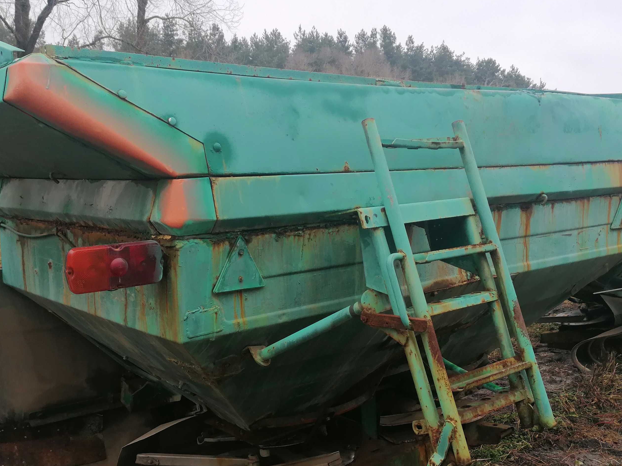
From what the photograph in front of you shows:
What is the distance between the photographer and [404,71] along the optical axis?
3607 cm

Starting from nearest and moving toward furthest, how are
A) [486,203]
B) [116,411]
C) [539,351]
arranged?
[486,203]
[116,411]
[539,351]

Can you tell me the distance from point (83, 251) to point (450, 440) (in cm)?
126

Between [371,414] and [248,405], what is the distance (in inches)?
36.4

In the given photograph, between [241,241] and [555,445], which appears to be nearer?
[241,241]

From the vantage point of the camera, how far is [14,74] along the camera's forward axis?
6.16ft

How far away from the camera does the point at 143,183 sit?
7.06ft

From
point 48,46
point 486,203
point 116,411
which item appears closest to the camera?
point 48,46

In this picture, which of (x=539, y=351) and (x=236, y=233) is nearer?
(x=236, y=233)

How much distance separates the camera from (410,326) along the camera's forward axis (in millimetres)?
2134

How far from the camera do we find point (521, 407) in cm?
244

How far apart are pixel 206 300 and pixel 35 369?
1.46 m

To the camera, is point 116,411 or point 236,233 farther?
point 116,411

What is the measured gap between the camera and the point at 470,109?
2.91 m

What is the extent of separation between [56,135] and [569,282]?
274 cm

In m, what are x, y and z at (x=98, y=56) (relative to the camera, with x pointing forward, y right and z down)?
(2.30, -0.70, -0.59)

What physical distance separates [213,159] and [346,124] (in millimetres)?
582

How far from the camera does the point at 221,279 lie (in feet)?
6.96

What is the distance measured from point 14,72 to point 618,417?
12.6 feet

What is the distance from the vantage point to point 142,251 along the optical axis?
2028 mm

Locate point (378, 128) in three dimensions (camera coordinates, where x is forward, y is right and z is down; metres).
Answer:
(2.49, 0.25, -0.38)

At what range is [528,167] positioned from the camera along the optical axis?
311cm

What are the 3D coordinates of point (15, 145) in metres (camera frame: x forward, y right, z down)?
(2.38, -1.02, -0.30)
